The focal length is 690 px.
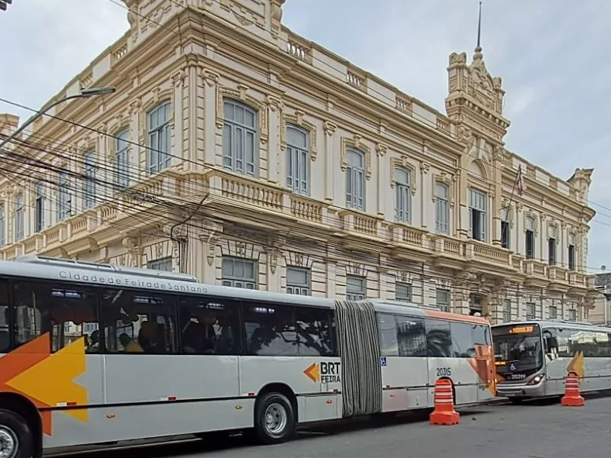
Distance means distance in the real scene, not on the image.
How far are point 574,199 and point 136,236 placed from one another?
99.5 ft

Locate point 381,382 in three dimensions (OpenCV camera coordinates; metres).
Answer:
(1.65, 3.37, 15.24)

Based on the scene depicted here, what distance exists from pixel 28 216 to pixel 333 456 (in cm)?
2127

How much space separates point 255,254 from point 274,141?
3544mm

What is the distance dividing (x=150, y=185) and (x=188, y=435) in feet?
30.7

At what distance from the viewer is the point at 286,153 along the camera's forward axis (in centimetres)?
2165

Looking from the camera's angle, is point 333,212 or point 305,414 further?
point 333,212

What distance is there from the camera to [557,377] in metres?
23.6

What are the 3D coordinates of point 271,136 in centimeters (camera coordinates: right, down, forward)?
(-104, -280, 2085)

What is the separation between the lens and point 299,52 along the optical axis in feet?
73.7

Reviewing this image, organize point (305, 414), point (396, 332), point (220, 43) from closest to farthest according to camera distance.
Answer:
point (305, 414)
point (396, 332)
point (220, 43)

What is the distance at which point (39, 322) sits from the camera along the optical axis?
9.43 meters

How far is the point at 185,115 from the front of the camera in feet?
61.7

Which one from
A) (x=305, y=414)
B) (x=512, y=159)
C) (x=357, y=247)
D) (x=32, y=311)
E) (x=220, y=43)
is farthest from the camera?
(x=512, y=159)

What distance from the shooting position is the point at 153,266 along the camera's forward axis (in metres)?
19.6

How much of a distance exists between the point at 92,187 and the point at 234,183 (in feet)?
19.3

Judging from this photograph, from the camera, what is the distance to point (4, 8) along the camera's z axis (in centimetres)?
1476

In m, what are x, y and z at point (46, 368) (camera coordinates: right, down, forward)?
(-3.58, 1.93, 9.32)

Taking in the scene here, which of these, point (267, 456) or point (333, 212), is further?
point (333, 212)

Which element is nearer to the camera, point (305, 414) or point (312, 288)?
point (305, 414)

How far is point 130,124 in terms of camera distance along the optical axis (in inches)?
839

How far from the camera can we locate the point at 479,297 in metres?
31.1

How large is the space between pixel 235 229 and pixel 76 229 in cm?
692
